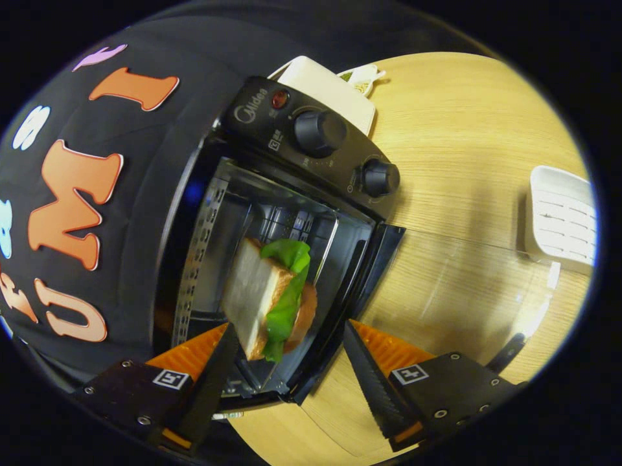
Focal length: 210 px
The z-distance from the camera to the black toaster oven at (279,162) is 10.1 centimeters.
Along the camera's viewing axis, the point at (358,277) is 18.8 centimeters out.
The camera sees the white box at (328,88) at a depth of 18.3 centimeters.
